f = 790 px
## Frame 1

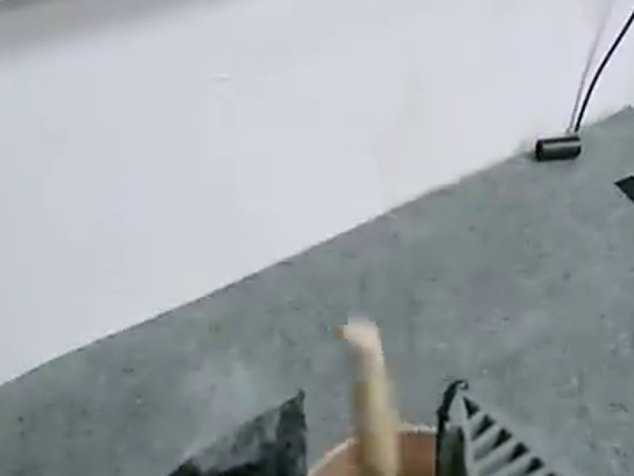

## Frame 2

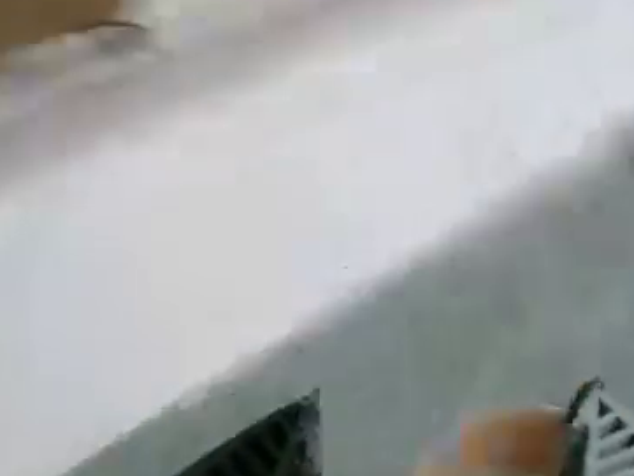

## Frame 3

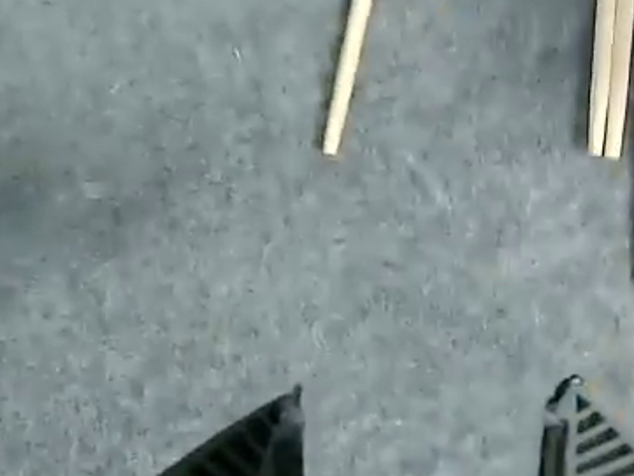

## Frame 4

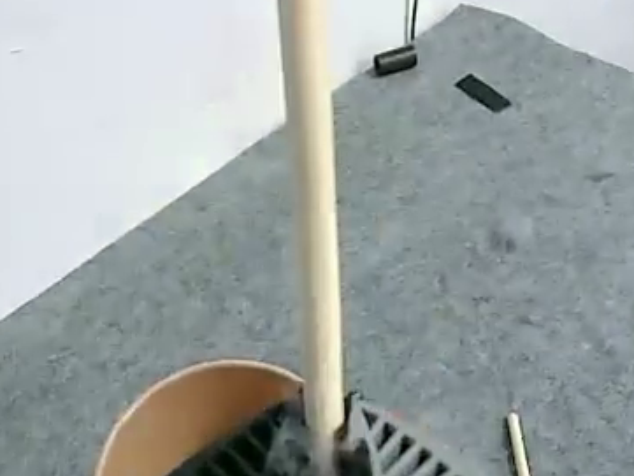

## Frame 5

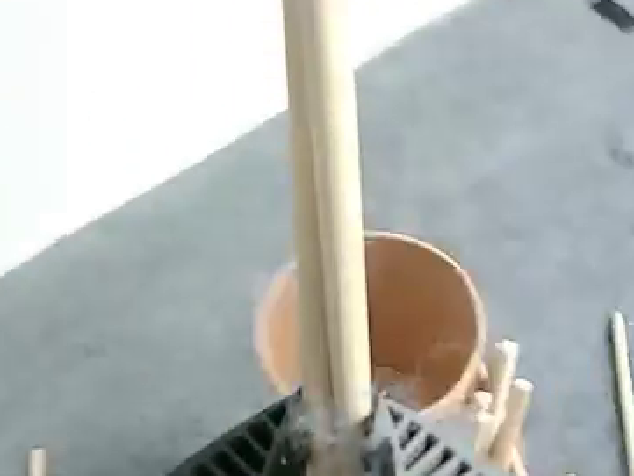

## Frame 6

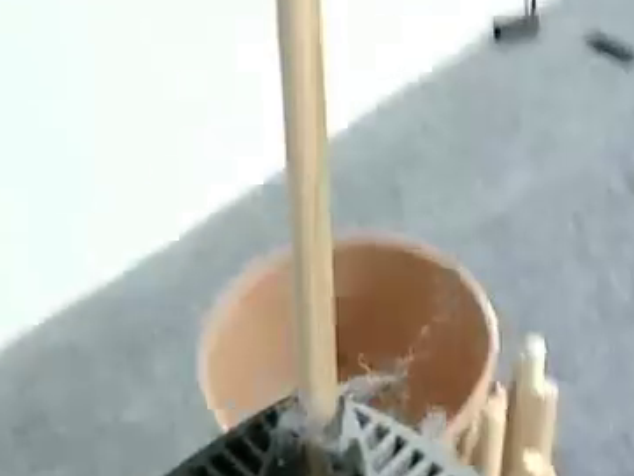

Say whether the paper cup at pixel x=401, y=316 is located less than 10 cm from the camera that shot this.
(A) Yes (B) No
(B) No

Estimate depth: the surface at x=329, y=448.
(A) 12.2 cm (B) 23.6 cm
(A) 12.2 cm

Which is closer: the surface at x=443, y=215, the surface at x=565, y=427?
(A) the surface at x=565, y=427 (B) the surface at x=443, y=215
(A) the surface at x=565, y=427

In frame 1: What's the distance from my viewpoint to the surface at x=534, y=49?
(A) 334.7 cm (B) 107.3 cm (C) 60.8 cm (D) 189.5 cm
(C) 60.8 cm

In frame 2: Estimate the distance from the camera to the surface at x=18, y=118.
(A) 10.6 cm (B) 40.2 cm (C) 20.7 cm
(B) 40.2 cm

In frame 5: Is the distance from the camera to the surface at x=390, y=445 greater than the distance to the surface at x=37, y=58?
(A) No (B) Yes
(A) No

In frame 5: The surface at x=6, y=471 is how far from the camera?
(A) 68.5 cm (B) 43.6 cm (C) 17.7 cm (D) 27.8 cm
(B) 43.6 cm

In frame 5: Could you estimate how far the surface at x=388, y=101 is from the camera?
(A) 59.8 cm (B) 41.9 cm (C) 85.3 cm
(A) 59.8 cm

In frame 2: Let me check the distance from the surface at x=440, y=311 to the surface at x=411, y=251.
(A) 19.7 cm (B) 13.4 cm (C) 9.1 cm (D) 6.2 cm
(D) 6.2 cm

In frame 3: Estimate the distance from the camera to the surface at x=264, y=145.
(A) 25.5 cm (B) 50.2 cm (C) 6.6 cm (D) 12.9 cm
(A) 25.5 cm

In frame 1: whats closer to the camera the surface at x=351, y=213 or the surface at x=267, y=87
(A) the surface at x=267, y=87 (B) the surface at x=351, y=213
(A) the surface at x=267, y=87

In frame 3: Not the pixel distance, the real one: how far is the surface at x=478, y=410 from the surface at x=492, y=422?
0.6 cm

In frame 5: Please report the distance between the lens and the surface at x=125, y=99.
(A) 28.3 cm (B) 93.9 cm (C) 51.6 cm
(C) 51.6 cm

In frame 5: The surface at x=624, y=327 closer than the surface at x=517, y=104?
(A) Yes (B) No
(A) Yes

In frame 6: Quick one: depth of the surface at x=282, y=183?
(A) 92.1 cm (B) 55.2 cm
(B) 55.2 cm

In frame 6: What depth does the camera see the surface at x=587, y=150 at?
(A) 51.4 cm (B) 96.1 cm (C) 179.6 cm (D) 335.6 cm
(A) 51.4 cm

